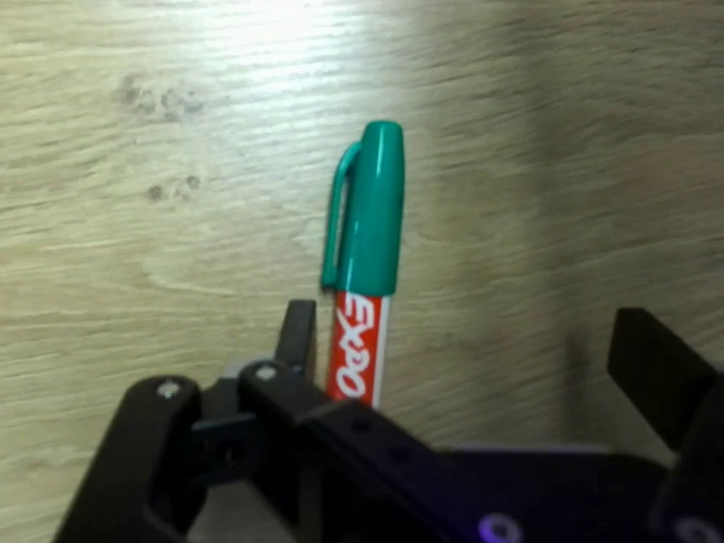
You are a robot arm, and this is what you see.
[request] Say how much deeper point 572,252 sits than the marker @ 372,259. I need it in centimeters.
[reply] 2.6
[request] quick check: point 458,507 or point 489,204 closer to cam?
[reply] point 458,507
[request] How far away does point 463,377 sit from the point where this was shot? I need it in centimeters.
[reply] 19.3
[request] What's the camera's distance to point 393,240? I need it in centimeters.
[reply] 16.8
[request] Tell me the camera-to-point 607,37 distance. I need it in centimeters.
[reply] 18.8
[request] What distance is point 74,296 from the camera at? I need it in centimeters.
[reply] 17.1
